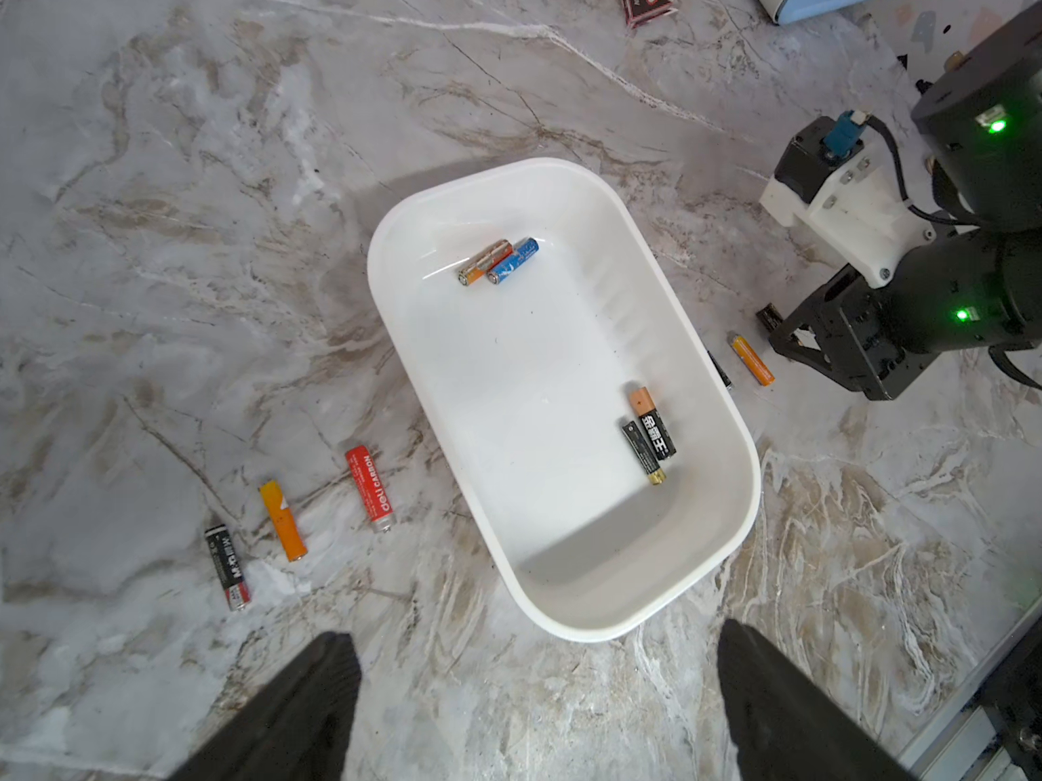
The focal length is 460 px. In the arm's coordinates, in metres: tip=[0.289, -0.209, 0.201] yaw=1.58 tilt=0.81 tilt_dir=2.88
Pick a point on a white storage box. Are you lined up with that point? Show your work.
White storage box: pixel (526, 354)
Going straight down, the gripper lands at: (453, 584)
Offset right in the image ≈ 0.041 m
Offset up in the image ≈ 0.138 m
Image right, in the arm's axes = (cos(yaw), sin(yaw)) = (cos(1.58), sin(1.58)) = (-0.009, 1.000)
Image up, in the arm's axes = (-sin(yaw), cos(yaw)) = (-1.000, -0.009)
Move = offset right * image right + offset up * image up = 0.041 * (-0.009, 1.000) + 0.138 * (-1.000, -0.009) = (-0.138, 0.040) m
New position = tip + move = (0.289, -0.209) + (-0.138, 0.040) = (0.151, -0.169) m
Distance to move = sqrt((-0.138)^2 + 0.040^2) = 0.144 m
Lined up (within 0.02 m)? 0.144 >= 0.02, so no
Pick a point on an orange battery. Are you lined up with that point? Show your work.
Orange battery: pixel (277, 507)
Going straight down, the gripper lands at: (453, 584)
Offset right in the image ≈ -0.098 m
Offset up in the image ≈ 0.040 m
Image right, in the arm's axes = (cos(yaw), sin(yaw)) = (cos(1.58), sin(1.58)) = (-0.009, 1.000)
Image up, in the arm's axes = (-sin(yaw), cos(yaw)) = (-1.000, -0.009)
Move = offset right * image right + offset up * image up = -0.098 * (-0.009, 1.000) + 0.040 * (-1.000, -0.009) = (-0.039, -0.098) m
New position = tip + move = (0.289, -0.209) + (-0.039, -0.098) = (0.250, -0.307) m
Distance to move = sqrt((-0.039)^2 + (-0.098)^2) = 0.105 m
Lined up (within 0.02 m)? 0.105 >= 0.02, so no
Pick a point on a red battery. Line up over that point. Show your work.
Red battery: pixel (358, 456)
Going straight down, the gripper lands at: (453, 584)
Offset right in the image ≈ -0.058 m
Offset up in the image ≈ 0.067 m
Image right, in the arm's axes = (cos(yaw), sin(yaw)) = (cos(1.58), sin(1.58)) = (-0.009, 1.000)
Image up, in the arm's axes = (-sin(yaw), cos(yaw)) = (-1.000, -0.009)
Move = offset right * image right + offset up * image up = -0.058 * (-0.009, 1.000) + 0.067 * (-1.000, -0.009) = (-0.066, -0.059) m
New position = tip + move = (0.289, -0.209) + (-0.066, -0.059) = (0.223, -0.268) m
Distance to move = sqrt((-0.066)^2 + (-0.059)^2) = 0.089 m
Lined up before the move (within 0.02 m)? 0.089 >= 0.02, so no
